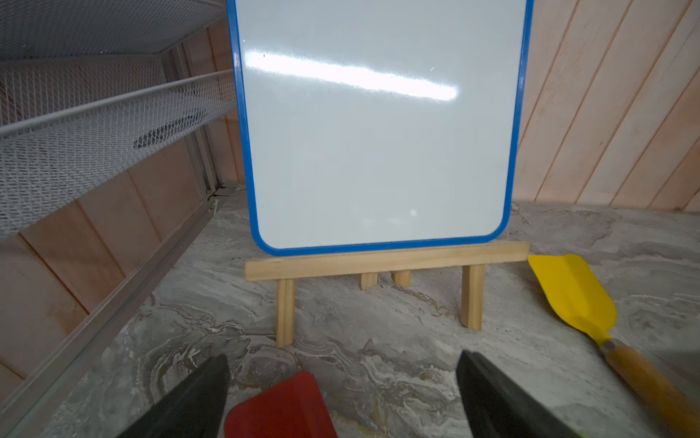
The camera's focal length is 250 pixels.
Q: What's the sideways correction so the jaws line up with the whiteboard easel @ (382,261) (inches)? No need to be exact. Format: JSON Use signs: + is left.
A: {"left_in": -1}
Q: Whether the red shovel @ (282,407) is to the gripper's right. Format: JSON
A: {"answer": false}
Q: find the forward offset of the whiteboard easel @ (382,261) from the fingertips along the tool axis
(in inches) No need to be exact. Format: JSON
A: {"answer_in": 3}
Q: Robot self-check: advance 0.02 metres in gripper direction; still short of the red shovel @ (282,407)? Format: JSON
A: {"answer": true}
